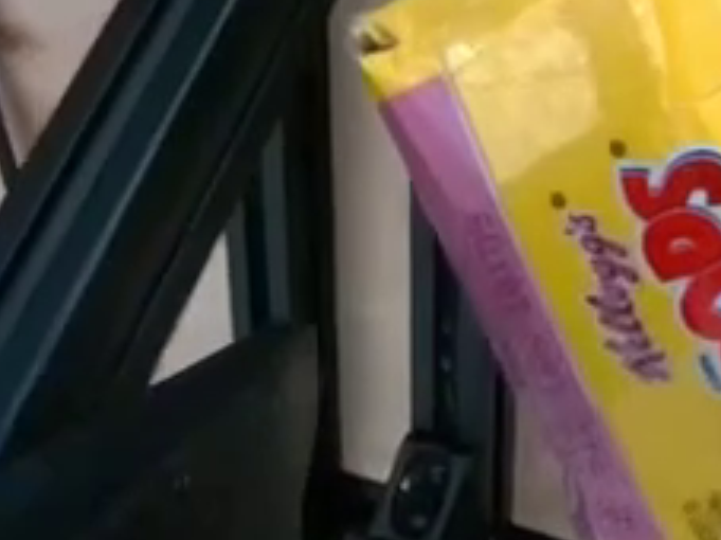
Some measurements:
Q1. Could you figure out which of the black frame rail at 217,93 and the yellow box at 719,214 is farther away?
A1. The black frame rail

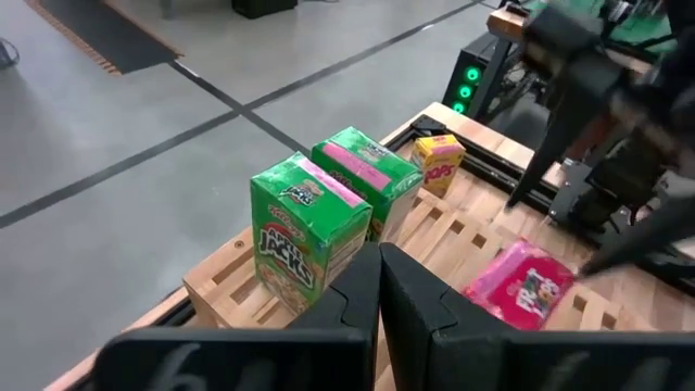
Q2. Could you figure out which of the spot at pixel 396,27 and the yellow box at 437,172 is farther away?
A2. The spot at pixel 396,27

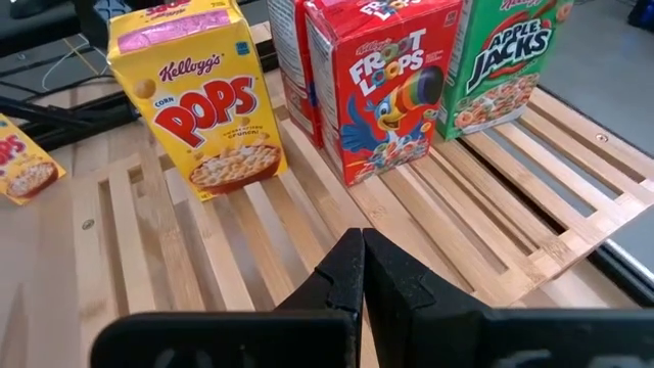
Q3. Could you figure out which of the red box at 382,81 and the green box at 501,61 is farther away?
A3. The green box

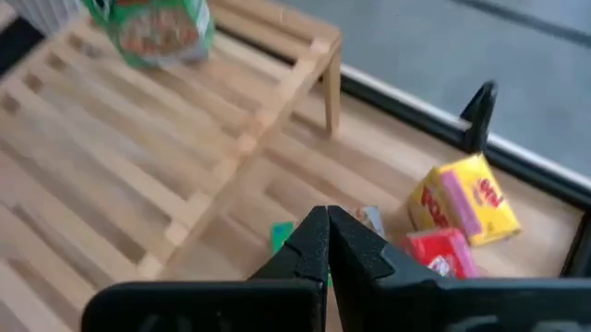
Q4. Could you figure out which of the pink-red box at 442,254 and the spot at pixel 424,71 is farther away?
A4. The spot at pixel 424,71

